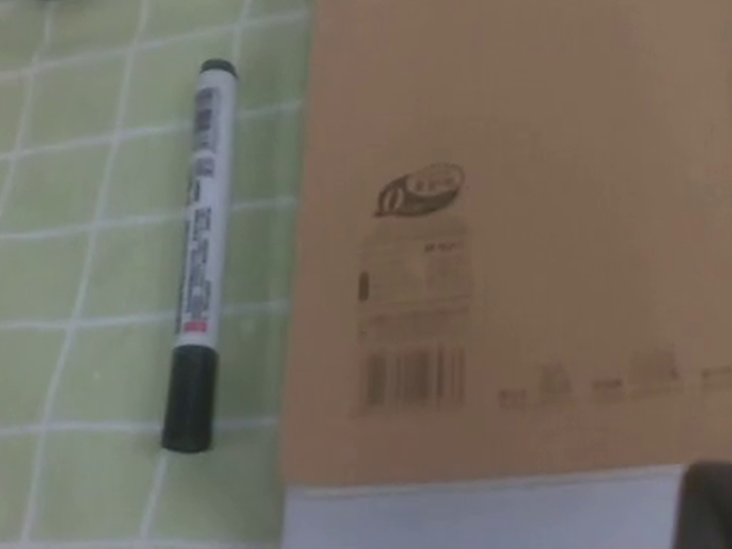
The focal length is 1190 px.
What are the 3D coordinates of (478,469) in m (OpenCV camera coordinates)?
(0.028, 0.048, 0.296)

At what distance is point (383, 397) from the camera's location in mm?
313

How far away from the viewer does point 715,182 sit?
0.309 metres

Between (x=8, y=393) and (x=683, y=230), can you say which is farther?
(x=8, y=393)

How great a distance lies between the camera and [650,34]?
0.338m

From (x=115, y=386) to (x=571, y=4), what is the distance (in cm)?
18.8

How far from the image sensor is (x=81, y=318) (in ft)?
1.358

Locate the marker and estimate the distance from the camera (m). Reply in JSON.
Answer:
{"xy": [198, 251], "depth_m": 0.388}

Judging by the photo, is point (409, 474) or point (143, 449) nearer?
point (409, 474)

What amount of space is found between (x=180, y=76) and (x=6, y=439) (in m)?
0.151

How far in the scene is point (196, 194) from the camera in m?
0.400

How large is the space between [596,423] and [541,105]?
0.097 m

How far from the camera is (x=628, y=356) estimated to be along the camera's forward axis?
0.295 m

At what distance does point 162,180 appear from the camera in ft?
1.412

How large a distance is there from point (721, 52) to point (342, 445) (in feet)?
0.477

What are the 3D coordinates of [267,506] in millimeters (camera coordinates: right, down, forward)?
(-29, 69, 349)

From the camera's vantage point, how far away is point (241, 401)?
37.0cm

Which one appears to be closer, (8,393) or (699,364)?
(699,364)
